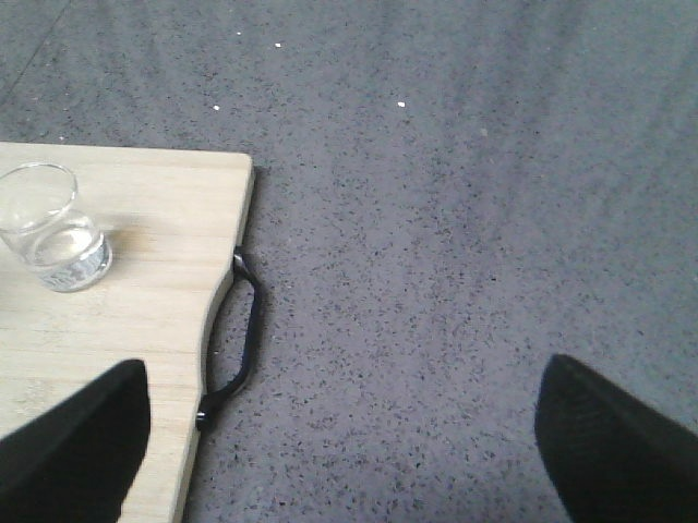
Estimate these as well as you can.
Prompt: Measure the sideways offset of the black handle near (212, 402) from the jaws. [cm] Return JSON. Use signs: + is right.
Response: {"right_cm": -7.1}

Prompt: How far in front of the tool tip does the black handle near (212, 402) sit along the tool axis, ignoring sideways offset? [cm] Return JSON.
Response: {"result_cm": 13.2}

